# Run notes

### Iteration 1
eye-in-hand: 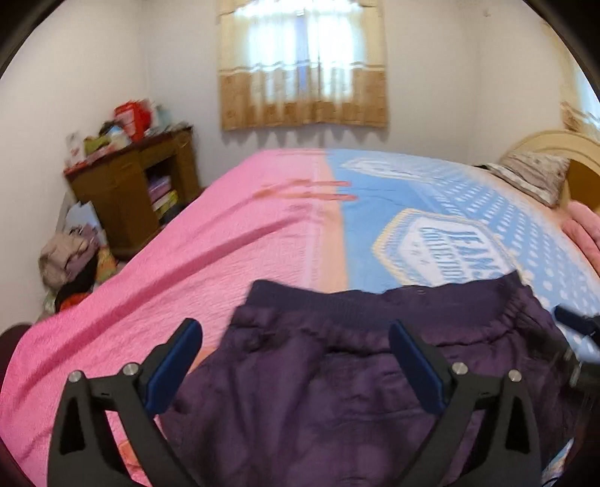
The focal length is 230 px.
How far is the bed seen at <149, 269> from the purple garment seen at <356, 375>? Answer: Approximately 0.33 m.

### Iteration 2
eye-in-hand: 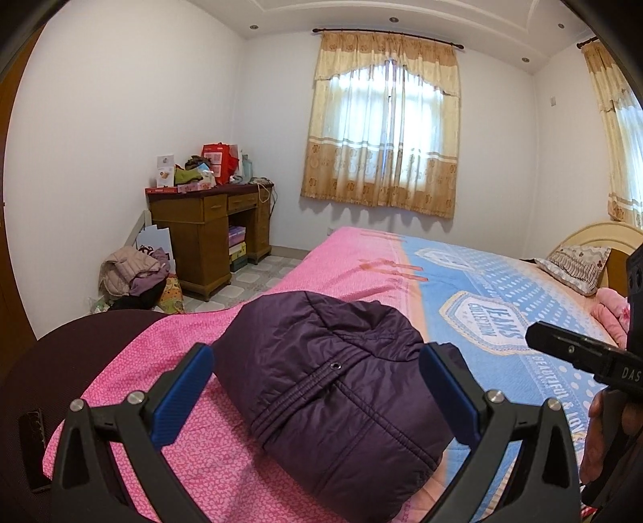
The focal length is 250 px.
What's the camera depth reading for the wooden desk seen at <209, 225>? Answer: Approximately 1.49 m.
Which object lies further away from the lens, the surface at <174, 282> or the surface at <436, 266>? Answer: The surface at <174, 282>.
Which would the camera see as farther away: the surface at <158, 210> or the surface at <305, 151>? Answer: The surface at <305, 151>.
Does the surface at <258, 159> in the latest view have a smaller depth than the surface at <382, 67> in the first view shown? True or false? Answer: False.
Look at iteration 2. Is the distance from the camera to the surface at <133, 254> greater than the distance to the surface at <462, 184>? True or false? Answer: False.
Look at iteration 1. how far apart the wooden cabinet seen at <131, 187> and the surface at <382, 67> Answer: Approximately 2.07 m.
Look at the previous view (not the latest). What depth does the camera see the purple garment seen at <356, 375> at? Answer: Approximately 0.17 m.
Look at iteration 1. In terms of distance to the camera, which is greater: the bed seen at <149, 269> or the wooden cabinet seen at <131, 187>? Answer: The wooden cabinet.
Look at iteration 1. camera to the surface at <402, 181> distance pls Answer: Approximately 0.65 m.
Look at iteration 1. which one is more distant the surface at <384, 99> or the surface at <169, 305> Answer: The surface at <384, 99>.
